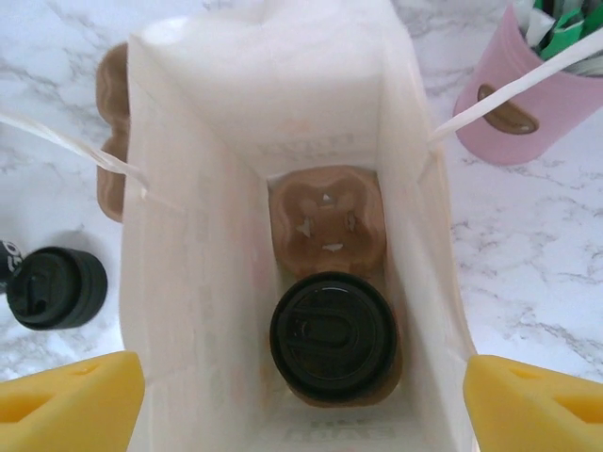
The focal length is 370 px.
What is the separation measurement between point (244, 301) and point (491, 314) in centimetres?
25.0

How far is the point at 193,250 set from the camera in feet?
0.634

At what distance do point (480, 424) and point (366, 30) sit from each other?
0.162 metres

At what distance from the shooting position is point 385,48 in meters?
0.179

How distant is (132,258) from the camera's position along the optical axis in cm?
14.5

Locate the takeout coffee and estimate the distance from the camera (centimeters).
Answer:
(332, 335), 25.0 centimeters

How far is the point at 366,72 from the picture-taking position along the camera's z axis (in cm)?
20.1

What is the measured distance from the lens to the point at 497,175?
0.384 metres

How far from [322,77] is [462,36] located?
304mm

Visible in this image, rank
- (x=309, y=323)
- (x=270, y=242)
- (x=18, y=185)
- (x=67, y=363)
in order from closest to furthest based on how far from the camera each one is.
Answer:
1. (x=309, y=323)
2. (x=270, y=242)
3. (x=67, y=363)
4. (x=18, y=185)

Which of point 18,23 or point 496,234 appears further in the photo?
point 18,23

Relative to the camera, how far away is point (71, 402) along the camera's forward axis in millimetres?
67

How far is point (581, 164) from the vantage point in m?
0.374

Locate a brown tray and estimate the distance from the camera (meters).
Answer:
[325,221], 0.376 meters

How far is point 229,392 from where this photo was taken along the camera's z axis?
21.6cm

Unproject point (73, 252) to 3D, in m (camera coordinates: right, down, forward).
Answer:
(-0.246, 0.026, 0.396)

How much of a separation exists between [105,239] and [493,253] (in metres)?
0.428

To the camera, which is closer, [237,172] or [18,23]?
[237,172]

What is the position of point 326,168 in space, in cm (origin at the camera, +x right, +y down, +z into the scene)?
(2.3, -5.6, 34.3)
